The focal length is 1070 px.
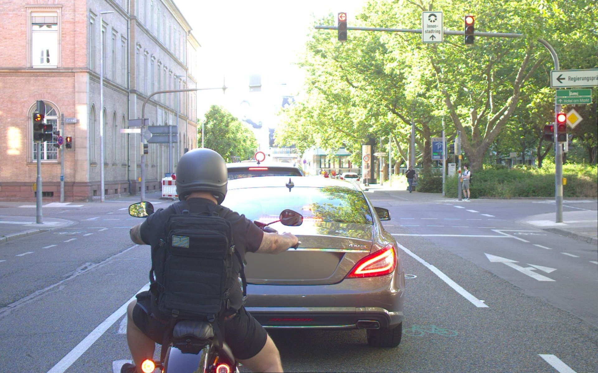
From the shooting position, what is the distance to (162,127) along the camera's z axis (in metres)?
64.8

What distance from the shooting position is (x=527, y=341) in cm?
960

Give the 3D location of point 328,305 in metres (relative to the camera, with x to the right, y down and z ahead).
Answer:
(0.23, 0.89, 7.82)

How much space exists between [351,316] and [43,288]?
715 centimetres

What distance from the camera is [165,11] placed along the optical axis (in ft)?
233

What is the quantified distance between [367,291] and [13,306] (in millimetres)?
5781

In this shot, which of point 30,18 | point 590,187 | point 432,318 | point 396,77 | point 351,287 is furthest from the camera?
point 396,77

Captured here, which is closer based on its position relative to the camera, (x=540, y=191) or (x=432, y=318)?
(x=432, y=318)

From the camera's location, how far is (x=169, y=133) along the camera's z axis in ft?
212

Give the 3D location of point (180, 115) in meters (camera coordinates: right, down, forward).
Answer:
(-8.62, -4.95, 79.10)

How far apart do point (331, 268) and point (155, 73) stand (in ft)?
196

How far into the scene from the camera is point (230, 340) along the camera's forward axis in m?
5.00

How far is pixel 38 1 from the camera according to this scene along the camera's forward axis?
48.3 meters

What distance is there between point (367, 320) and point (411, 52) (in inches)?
2000

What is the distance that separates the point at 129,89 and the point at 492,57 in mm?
19488

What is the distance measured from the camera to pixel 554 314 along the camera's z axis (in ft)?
37.5

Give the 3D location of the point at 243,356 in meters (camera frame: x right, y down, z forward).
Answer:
(-0.26, 0.84, 5.19)

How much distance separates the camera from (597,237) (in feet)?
78.4

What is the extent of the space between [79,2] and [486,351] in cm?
4198

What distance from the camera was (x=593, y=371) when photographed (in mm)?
8223

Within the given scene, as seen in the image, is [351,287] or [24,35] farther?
[24,35]

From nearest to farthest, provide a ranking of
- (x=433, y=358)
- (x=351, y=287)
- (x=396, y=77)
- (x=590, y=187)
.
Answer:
(x=351, y=287) → (x=433, y=358) → (x=590, y=187) → (x=396, y=77)

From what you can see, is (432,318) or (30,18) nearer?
(432,318)
